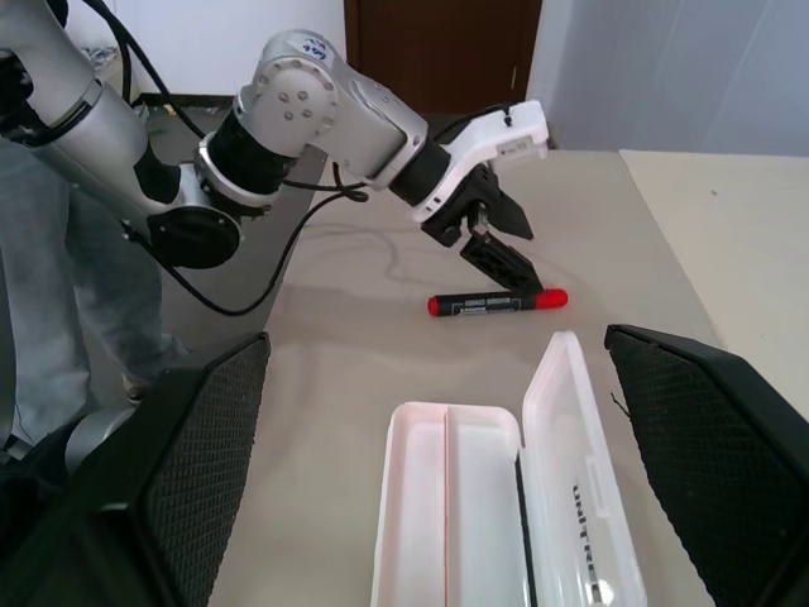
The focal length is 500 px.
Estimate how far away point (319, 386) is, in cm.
37.0
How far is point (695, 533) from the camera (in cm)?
7.3
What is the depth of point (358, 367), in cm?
38.4
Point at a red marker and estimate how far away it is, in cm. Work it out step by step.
Position in the image: (468, 304)
Edge pixels: (427, 306), (566, 298)
Span in pixels = sqrt((566 - 427)^2 + (306 - 298)^2) = 139 px
Real span: about 12.2 cm
Distance = focal length * real span / span in pixels = 500 * 12.2 / 139 = 43.9 cm
